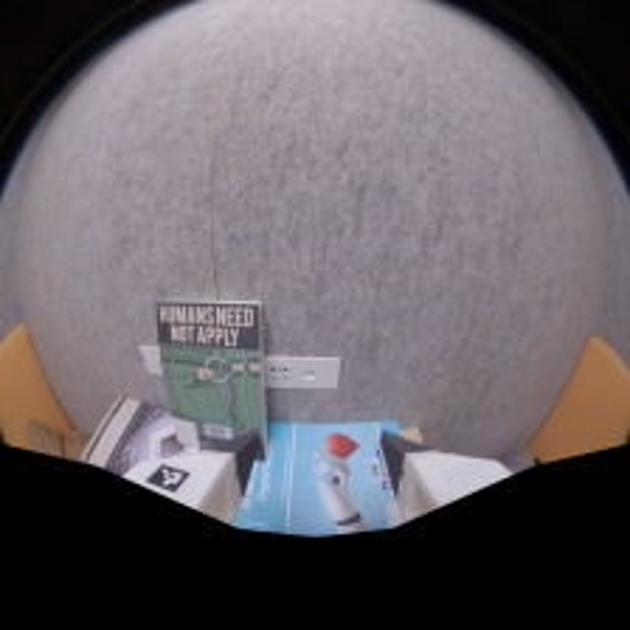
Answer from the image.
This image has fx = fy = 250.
How far away does the surface at column 170, row 271 sit from the point where this was shot in inches?
around 10.2 inches
The surface at column 170, row 271 to the surface at column 305, row 116, how far in inches?
around 9.3 inches
Let me check the distance from the surface at column 459, row 201 to the surface at column 156, row 150. Report lengths in inches.
around 14.4 inches
How far is the surface at column 305, row 116 from where the picture was taken in inches?
around 7.5 inches
Is the surface at column 459, row 201 less than 4.8 inches from the camera? True or false?
false
Depth estimate for the surface at column 277, row 521, please. Report lengths in inches.
around 8.0 inches
